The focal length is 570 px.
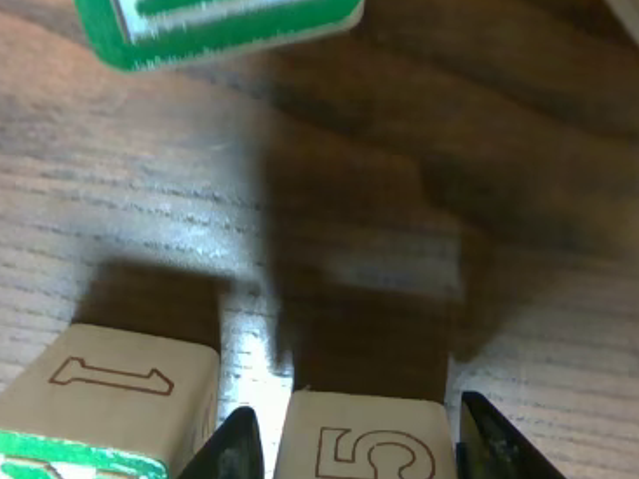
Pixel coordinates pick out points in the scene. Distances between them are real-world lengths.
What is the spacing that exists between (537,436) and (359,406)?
0.038 m

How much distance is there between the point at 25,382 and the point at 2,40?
0.054m

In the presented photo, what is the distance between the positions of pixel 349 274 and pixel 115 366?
1.69 inches

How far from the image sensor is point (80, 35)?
0.091 meters

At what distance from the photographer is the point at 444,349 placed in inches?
4.11

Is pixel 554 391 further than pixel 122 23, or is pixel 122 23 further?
pixel 554 391

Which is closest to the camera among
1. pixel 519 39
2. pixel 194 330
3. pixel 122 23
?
pixel 122 23

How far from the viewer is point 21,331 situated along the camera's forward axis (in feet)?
0.361

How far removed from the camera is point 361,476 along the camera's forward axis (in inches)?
3.33

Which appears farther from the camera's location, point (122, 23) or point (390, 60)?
point (390, 60)

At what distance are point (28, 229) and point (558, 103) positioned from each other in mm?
93

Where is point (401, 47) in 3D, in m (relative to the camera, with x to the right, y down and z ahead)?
(0.013, -0.030, 0.088)

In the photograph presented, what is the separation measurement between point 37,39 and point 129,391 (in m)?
0.058

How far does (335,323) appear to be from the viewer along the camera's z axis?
10.4 cm

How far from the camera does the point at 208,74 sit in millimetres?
91

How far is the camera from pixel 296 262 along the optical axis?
0.101 metres

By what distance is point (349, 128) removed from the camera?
92 mm

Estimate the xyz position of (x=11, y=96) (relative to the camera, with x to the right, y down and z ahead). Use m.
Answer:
(-0.051, -0.024, 0.095)

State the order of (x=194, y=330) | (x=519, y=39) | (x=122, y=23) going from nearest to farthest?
(x=122, y=23), (x=519, y=39), (x=194, y=330)

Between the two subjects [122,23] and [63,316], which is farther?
[63,316]

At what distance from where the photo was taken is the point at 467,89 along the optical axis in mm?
89

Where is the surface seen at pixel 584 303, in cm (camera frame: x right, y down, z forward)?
(4.8, 1.2, 9.9)
